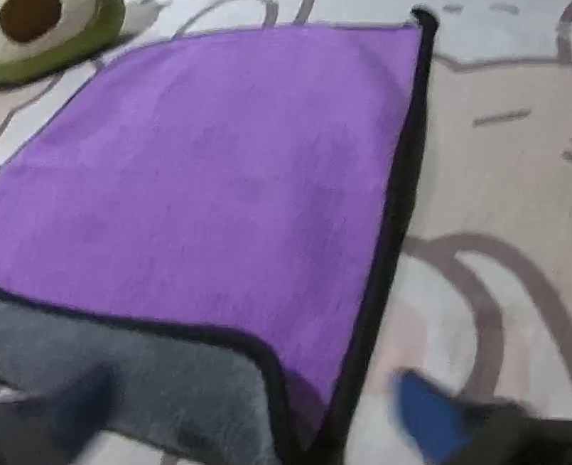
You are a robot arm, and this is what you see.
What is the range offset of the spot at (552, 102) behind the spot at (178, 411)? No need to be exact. Approximately 4 in.
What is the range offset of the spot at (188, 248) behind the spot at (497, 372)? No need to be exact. Approximately 3 in.
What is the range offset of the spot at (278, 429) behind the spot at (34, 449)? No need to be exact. Approximately 3 in.
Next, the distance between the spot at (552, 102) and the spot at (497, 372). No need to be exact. Approximately 7 in.
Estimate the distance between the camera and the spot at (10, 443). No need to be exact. Approximately 3 in.
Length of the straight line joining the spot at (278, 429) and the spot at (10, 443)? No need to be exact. Approximately 4 in.
